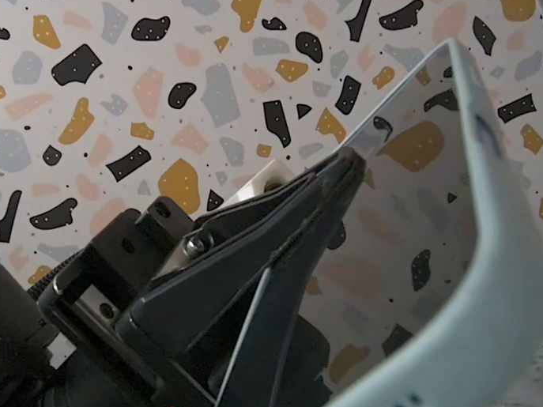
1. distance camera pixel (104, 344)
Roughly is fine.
0.18 m
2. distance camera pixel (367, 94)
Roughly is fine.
0.72 m
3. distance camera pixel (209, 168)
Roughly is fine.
0.68 m
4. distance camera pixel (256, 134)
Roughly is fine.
0.69 m
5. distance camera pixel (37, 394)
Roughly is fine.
0.21 m
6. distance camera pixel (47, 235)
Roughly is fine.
0.63 m
